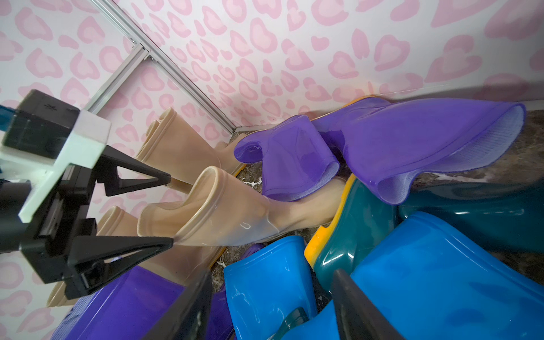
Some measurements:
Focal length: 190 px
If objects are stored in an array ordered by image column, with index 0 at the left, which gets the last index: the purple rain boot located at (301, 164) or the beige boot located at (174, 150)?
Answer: the purple rain boot
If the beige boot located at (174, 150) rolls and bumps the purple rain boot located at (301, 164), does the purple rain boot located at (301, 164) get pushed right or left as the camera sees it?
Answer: right
